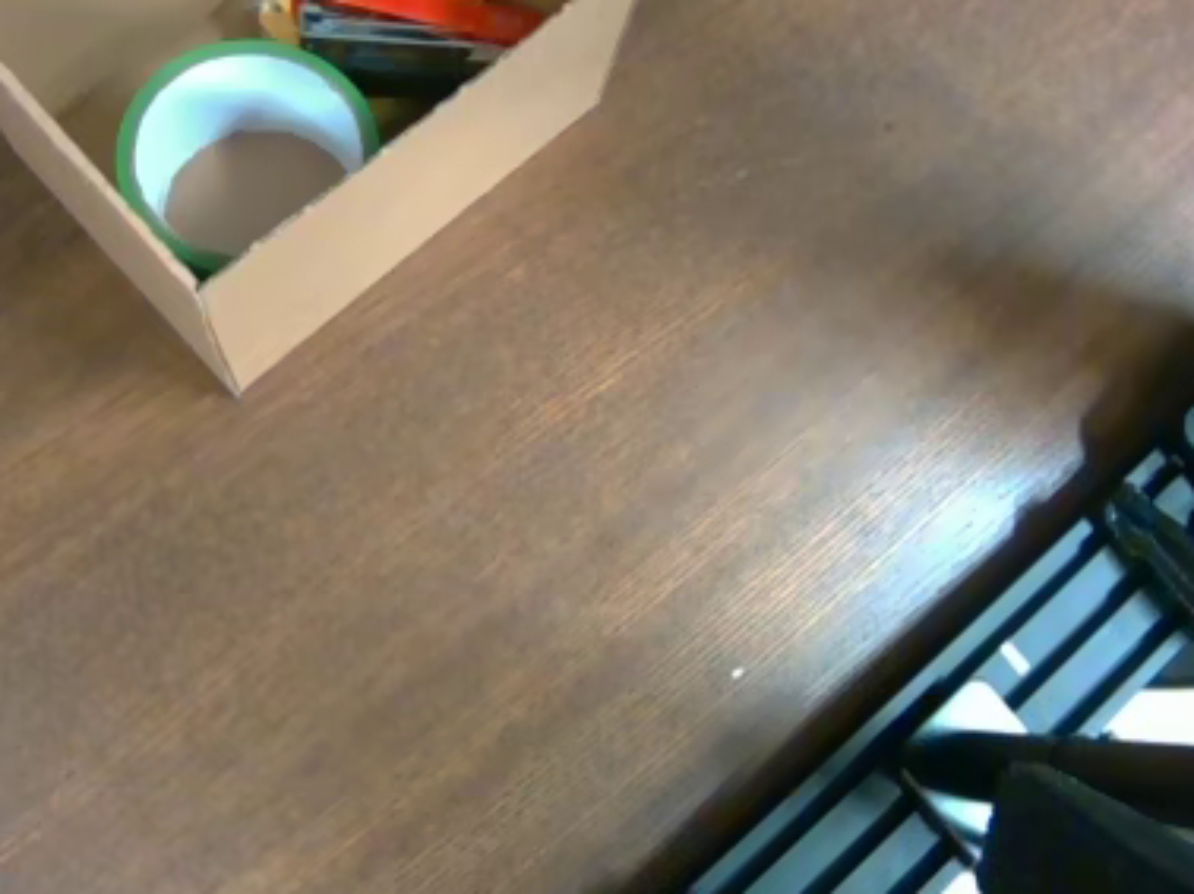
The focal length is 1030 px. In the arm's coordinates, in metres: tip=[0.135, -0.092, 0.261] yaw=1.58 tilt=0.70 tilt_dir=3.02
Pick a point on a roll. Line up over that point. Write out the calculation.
Roll: at (244, 153)
Going straight down, the gripper lands at: (407, 735)
Gap right in the image ≈ -0.070 m
Gap up in the image ≈ 0.218 m
Image right, in the arm's axes = (cos(yaw), sin(yaw)) = (cos(1.58), sin(1.58)) = (-0.009, 1.000)
Image up, in the arm's axes = (-sin(yaw), cos(yaw)) = (-1.000, -0.009)
Move = gap right · image right + gap up · image up = -0.070 · (-0.009, 1.000) + 0.218 · (-1.000, -0.009) = (-0.217, -0.072) m
Target = tip + move = (0.135, -0.092) + (-0.217, -0.072) = (-0.082, -0.164) m
Distance to move = √((-0.217)² + (-0.072)²) = 0.229 m
Lined up before moving (within 0.02 m)? 0.229 ≥ 0.02, so no
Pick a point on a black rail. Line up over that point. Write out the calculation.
Black rail: at (1069, 674)
Going straight down, the gripper lands at: (407, 735)
Gap right in the image ≈ 0.242 m
Gap up in the image ≈ 0.023 m
Image right, in the arm's axes = (cos(yaw), sin(yaw)) = (cos(1.58), sin(1.58)) = (-0.009, 1.000)
Image up, in the arm's axes = (-sin(yaw), cos(yaw)) = (-1.000, -0.009)
Move = gap right · image right + gap up · image up = 0.242 · (-0.009, 1.000) + 0.023 · (-1.000, -0.009) = (-0.025, 0.242) m
Target = tip + move = (0.135, -0.092) + (-0.025, 0.242) = (0.110, 0.150) m
Distance to move = √((-0.025)² + 0.242²) = 0.243 m
Lined up before moving (within 0.02 m)? 0.243 ≥ 0.02, so no
